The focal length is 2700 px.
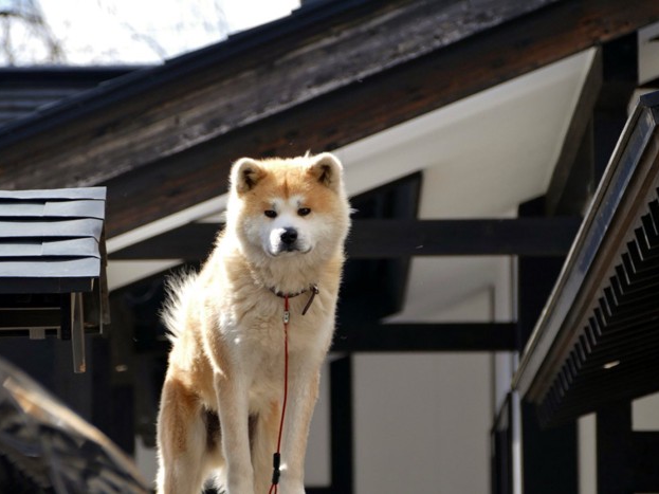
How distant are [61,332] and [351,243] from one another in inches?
293

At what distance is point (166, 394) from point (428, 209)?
366 inches

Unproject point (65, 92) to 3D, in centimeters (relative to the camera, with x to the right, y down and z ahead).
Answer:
(-185, -108, 1888)

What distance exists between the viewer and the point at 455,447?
25355 millimetres

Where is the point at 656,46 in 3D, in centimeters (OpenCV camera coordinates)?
(192, -118, 1587)

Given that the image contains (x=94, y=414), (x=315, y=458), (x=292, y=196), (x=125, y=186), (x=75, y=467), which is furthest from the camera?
(x=315, y=458)

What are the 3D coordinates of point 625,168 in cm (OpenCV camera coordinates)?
(88, -23, 806)

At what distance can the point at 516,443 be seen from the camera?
18.6 metres

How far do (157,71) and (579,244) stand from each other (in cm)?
403

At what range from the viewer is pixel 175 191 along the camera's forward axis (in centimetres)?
1380

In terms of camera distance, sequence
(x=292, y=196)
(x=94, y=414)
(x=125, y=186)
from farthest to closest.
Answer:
(x=94, y=414) → (x=125, y=186) → (x=292, y=196)

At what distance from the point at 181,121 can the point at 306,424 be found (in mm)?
4143

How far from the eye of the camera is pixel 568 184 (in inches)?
697

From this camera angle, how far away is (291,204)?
9.33 meters

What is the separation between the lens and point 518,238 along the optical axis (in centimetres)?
1546

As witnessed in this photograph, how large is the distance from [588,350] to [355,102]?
2.86 m

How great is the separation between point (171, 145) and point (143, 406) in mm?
6909

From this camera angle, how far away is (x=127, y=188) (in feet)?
44.8

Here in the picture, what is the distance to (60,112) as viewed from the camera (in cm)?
1351

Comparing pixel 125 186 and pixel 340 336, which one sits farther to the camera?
pixel 340 336

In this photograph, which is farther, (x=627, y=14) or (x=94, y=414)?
(x=94, y=414)

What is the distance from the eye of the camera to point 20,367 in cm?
1500

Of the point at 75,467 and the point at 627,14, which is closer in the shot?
the point at 75,467
